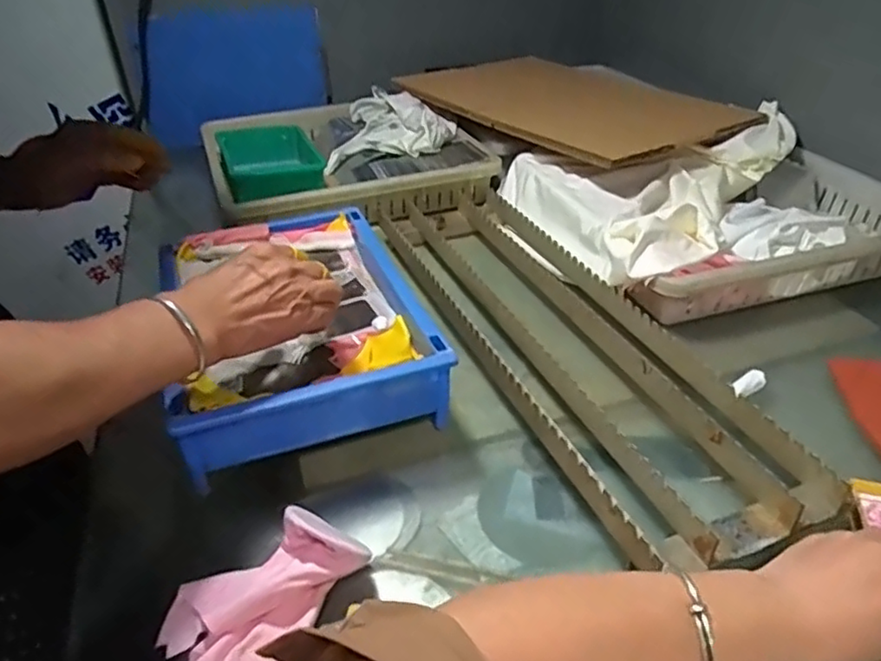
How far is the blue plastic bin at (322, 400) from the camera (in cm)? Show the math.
Edge pixels: (166, 427), (452, 349)
Actual span ~ 27.7 cm
Span in pixels = sqrt((452 - 166)**2 + (427 - 349)**2) = 296 px
Focal length ~ 650 px
Depth = focal length * actual span / span in pixels = 650 * 27.7 / 296 = 60.8 cm
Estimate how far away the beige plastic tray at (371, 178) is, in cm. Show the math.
Edge pixels: (212, 184), (494, 155)
Actual span ~ 44.3 cm
Span in pixels = sqrt((494 - 212)**2 + (184 - 155)**2) = 283 px
Depth = focal length * actual span / span in pixels = 650 * 44.3 / 283 = 101.7 cm
